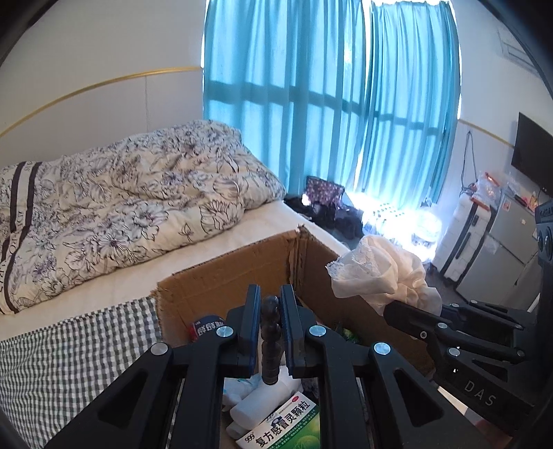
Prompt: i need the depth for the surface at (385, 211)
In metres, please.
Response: Close to 1.57m.

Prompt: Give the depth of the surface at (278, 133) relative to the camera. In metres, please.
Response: The depth is 1.44m.

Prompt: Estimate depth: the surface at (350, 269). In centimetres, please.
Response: About 13cm.

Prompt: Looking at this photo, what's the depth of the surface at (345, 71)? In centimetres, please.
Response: Around 137cm.

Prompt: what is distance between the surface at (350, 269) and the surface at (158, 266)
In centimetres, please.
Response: Around 45cm, point to point.

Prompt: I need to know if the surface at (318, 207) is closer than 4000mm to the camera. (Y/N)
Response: Y.

